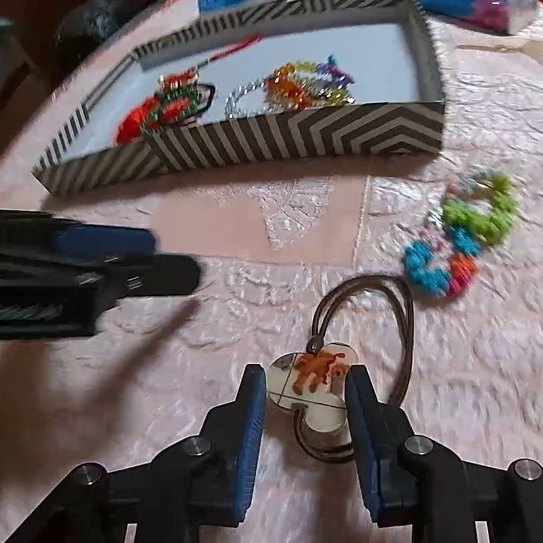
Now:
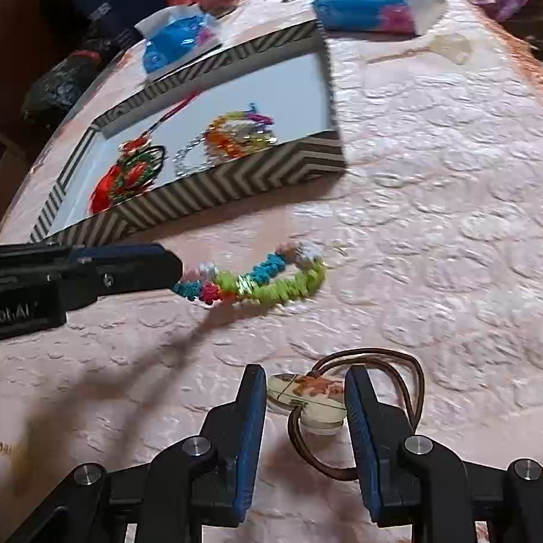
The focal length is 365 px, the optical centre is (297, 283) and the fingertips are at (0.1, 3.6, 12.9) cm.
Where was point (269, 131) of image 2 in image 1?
[347, 90]
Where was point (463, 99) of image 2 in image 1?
out of view
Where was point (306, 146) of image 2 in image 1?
[406, 113]
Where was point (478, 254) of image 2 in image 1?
out of view
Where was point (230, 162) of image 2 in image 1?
[303, 112]
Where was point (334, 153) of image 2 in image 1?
[434, 129]
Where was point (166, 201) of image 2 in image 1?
[213, 144]
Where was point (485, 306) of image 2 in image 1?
out of view
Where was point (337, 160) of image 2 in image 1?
[435, 138]
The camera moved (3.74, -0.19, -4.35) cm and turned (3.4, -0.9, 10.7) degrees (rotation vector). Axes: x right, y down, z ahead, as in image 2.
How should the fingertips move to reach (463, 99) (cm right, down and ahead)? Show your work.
Match in image 1: out of view, so can't triangulate
Depth by eye ≈ 23.6 cm
Right of the camera ≈ 12.9 cm
Down from the camera ≈ -14.3 cm
Offset = (right, down, depth) − fingertips = (12.9, -14.3, 23.6) − (0.1, 3.6, 12.9) = (12.8, -17.9, 10.7) cm
Between the fingers? no
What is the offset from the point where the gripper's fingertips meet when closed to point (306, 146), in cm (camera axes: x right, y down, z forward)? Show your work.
Match in image 1: (406, 113)
Lens distortion: too large to triangulate
Depth by eye ≈ 21.6 cm
Right of the camera ≈ 0.5 cm
Down from the camera ≈ -8.5 cm
Offset = (right, down, depth) − fingertips = (0.5, -8.5, 21.6) − (0.1, 3.6, 12.9) = (0.4, -12.1, 8.7) cm
Between the fingers? no
